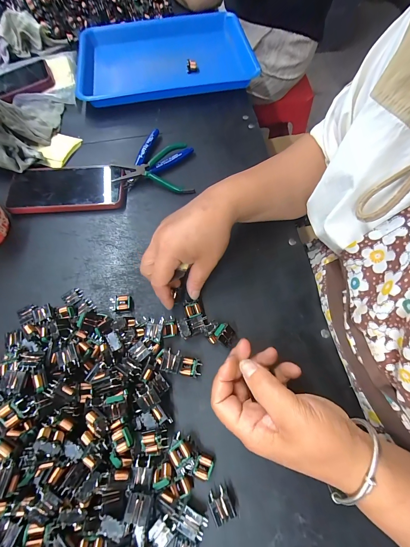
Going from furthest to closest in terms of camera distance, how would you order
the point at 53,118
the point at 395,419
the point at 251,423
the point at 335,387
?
1. the point at 53,118
2. the point at 335,387
3. the point at 395,419
4. the point at 251,423

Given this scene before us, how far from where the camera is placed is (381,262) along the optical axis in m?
0.198

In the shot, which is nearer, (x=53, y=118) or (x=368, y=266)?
(x=368, y=266)

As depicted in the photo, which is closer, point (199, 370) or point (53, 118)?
point (199, 370)

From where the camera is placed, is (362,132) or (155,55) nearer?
(362,132)

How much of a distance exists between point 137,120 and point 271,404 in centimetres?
47.8

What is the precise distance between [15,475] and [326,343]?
0.995 feet

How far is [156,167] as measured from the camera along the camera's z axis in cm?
38.0

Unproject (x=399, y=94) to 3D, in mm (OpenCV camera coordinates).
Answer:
(138, -127, 179)

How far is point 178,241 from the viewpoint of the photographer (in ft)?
0.802

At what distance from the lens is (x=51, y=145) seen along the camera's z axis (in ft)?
1.369

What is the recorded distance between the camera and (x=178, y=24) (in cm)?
52.0

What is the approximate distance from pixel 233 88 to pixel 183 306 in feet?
1.372

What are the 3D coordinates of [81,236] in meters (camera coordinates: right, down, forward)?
(-0.169, -0.051, 0.347)

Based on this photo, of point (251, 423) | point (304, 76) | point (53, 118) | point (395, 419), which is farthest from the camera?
point (304, 76)

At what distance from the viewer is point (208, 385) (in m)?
0.267

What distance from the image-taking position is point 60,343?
0.258m

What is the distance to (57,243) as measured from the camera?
0.341 m

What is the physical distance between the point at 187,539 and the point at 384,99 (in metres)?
0.380

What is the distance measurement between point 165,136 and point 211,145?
7.9 centimetres

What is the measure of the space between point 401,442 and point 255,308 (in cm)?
17.6

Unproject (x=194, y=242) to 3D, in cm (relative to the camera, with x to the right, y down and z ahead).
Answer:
(-1.0, -3.0, 24.6)

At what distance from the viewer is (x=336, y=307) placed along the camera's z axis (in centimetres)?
27.2
